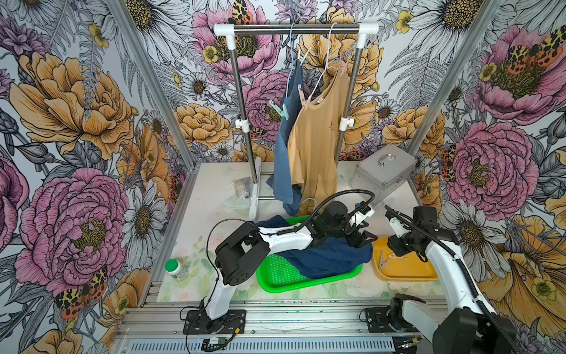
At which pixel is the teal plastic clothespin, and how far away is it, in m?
(283, 112), 0.630 m
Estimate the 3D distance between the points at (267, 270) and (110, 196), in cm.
58.3
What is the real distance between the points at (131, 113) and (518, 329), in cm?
142.4
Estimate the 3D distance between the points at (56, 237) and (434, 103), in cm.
136.6
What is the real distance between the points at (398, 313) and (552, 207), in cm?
48.7
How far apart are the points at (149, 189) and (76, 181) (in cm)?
31.1
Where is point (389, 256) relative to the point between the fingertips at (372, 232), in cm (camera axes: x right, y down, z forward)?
10.2, 11.9, 9.9
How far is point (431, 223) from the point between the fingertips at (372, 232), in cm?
19.5
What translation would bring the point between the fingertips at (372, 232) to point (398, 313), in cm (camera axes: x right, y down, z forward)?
3.2, 21.7, -12.0
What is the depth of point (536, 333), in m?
0.61
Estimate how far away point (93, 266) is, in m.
0.64
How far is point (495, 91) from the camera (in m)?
0.73
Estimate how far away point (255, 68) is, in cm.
89.3
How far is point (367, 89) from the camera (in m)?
0.96
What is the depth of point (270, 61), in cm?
87.5
